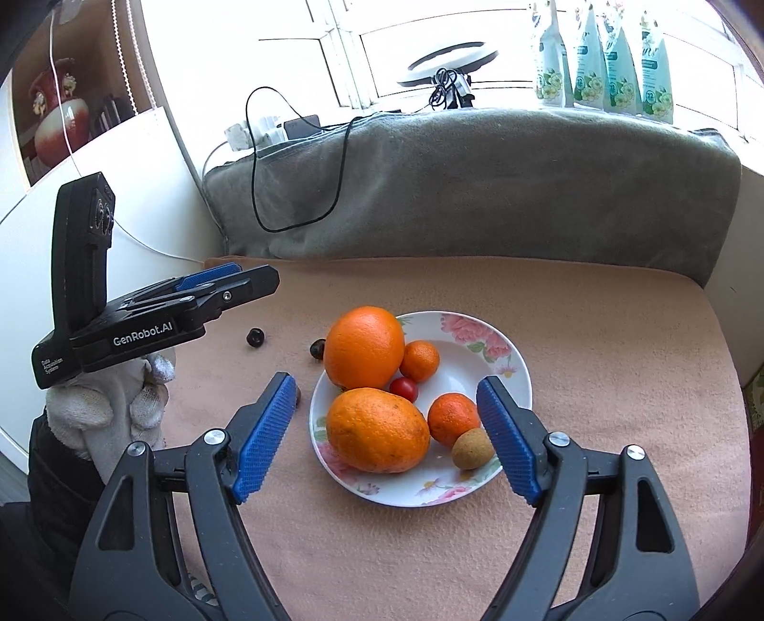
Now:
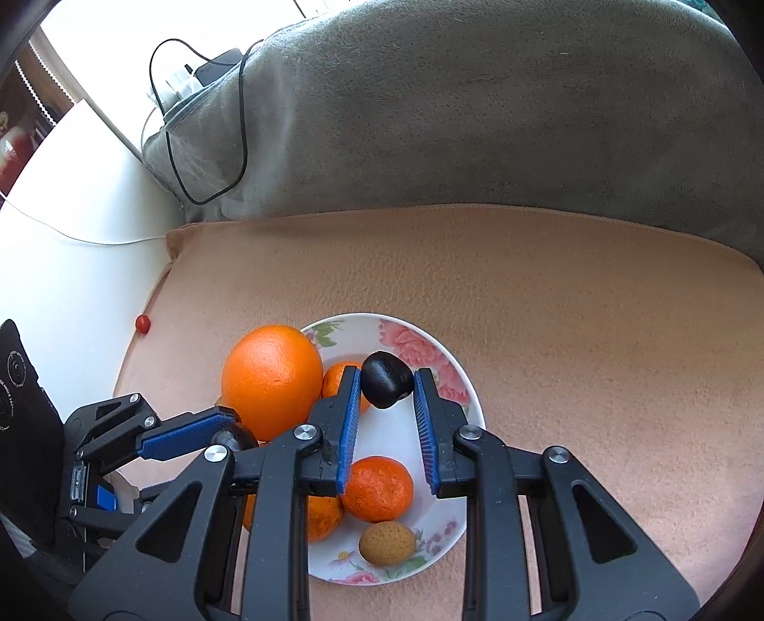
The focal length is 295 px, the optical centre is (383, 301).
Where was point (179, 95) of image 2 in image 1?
[269, 137]
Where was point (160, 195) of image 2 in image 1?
[206, 223]
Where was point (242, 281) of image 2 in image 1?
[296, 304]
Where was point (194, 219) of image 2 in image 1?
[237, 253]
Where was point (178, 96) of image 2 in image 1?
[267, 138]
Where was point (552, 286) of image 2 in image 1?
[546, 301]
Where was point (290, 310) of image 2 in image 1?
hidden
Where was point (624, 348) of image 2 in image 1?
[598, 331]
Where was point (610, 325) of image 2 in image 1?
[586, 320]
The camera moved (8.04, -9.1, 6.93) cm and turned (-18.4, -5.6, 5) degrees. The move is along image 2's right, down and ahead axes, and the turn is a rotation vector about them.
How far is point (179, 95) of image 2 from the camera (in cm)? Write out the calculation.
In image 1: (269, 137)
Lens distortion: too large to triangulate
Estimated depth ~ 22.3 cm
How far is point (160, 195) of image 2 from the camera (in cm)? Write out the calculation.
In image 1: (206, 223)
Lens distortion: too large to triangulate
Estimated depth ~ 40.1 cm
